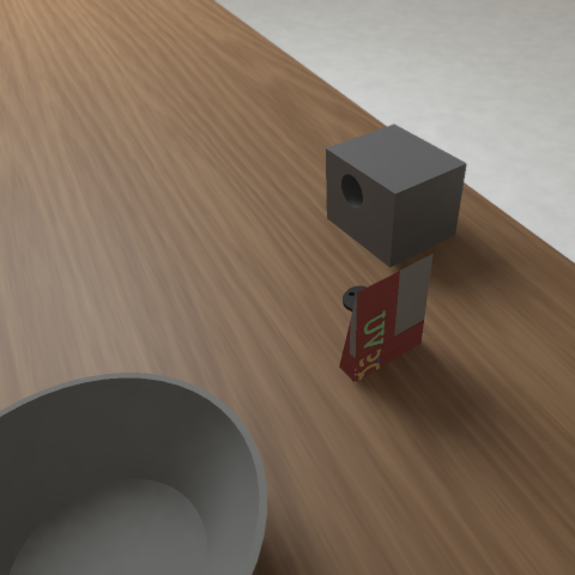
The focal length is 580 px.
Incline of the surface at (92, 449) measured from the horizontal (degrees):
53°
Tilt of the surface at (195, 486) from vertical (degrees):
40°
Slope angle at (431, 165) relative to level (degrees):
0°
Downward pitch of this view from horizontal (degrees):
41°
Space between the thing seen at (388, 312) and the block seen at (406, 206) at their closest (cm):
6.2 cm
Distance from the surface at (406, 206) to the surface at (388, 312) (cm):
9.9 cm
